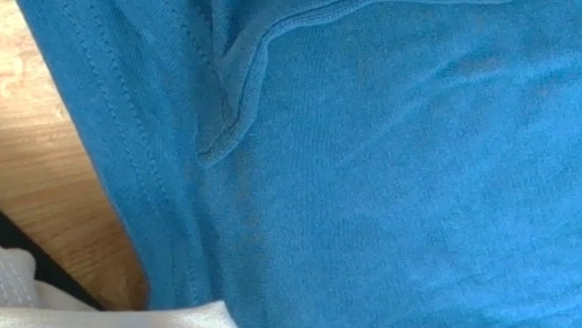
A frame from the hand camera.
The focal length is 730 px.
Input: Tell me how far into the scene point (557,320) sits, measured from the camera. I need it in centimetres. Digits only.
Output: 28
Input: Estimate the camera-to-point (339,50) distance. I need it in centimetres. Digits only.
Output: 22
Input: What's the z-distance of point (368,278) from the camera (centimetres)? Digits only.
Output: 26
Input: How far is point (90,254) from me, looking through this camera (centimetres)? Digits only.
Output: 25
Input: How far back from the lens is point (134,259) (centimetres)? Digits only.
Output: 25
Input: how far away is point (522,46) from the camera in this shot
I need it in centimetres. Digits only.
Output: 23
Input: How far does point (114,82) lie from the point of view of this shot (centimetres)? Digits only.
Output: 22
